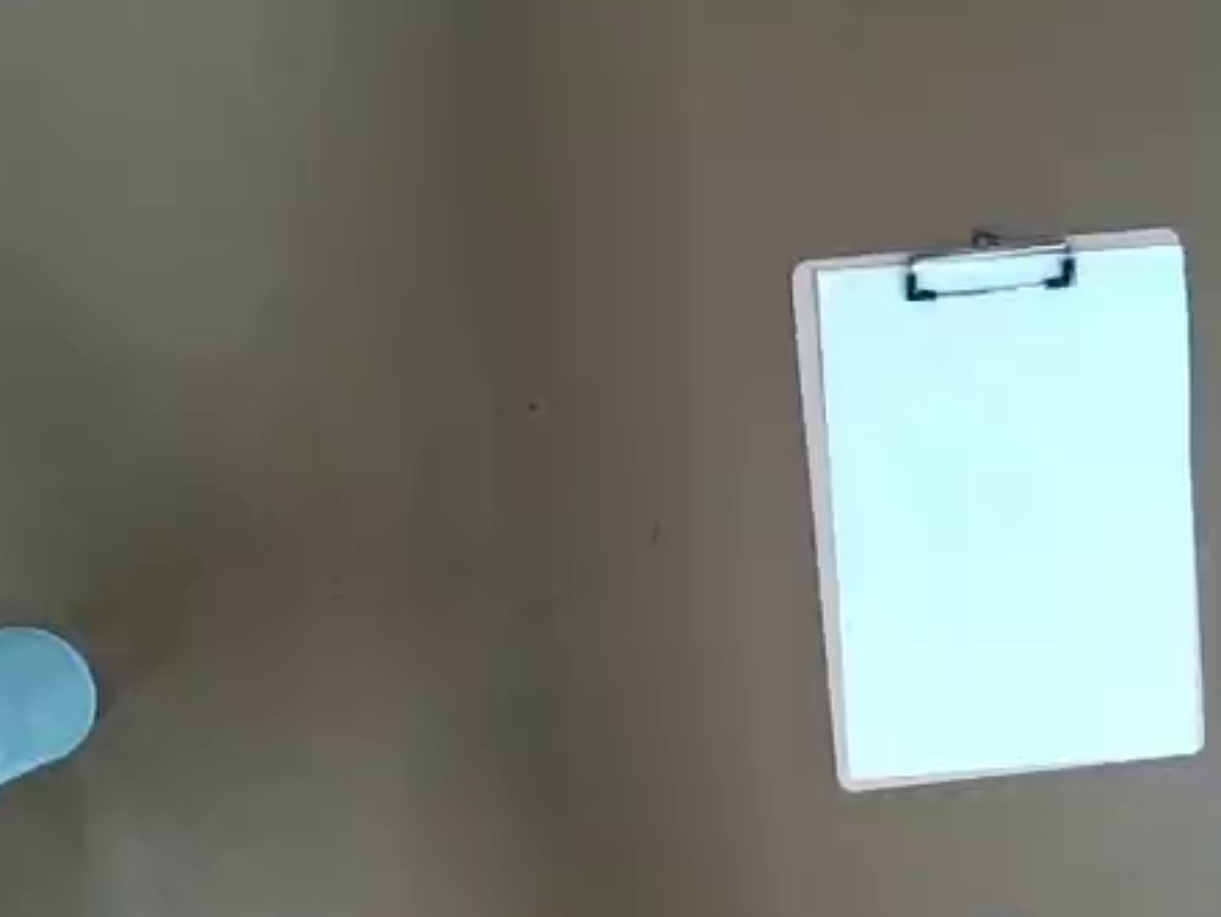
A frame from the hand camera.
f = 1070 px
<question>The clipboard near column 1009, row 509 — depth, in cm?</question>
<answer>61.4 centimetres, roughly.</answer>
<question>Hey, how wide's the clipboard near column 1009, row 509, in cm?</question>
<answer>About 21.8 centimetres across.</answer>
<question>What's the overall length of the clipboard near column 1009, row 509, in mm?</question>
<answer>around 312 millimetres</answer>
